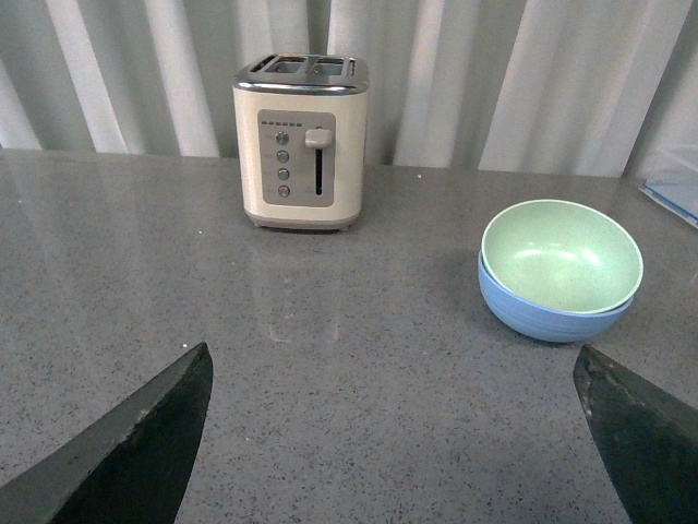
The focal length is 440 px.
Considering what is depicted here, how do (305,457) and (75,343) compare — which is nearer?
(305,457)

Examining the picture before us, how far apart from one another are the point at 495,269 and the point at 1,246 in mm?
563

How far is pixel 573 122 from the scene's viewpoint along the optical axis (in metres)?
0.746

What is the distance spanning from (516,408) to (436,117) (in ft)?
1.767

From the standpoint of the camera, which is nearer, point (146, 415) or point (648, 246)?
point (146, 415)

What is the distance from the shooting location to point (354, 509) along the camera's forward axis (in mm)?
260

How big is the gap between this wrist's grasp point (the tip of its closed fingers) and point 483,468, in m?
0.228

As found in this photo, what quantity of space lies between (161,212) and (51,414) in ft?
1.132

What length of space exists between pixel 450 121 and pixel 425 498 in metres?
0.623

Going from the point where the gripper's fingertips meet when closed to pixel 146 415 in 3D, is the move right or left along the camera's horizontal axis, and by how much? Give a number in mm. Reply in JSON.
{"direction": "left", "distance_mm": 43}

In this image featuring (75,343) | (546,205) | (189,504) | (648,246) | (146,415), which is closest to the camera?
(146,415)

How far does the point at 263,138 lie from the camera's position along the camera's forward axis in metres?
0.476

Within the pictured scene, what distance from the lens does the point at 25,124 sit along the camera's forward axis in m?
0.764

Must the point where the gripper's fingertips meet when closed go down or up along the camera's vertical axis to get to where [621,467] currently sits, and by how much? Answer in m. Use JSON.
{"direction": "down", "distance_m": 0.018}

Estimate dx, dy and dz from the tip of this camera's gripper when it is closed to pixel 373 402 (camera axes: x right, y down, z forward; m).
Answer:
(0.010, 0.080, 0.228)

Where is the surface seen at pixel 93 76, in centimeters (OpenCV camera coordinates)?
(-41.7, -31.3, 70.4)

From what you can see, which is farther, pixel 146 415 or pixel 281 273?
pixel 281 273

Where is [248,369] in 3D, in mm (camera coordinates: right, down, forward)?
(-82, 82, 354)

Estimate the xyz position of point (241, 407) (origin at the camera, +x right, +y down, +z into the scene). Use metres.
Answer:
(-0.079, 0.103, 0.322)

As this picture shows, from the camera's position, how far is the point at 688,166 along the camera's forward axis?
660 mm

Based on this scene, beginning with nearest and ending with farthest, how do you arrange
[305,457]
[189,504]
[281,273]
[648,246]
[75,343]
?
[189,504]
[305,457]
[75,343]
[281,273]
[648,246]

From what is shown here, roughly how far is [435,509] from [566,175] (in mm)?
710

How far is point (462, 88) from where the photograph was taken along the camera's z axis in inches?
27.82

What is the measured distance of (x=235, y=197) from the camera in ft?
2.135

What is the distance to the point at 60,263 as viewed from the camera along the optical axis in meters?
0.479

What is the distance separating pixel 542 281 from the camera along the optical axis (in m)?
0.448

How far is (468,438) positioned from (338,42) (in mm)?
599
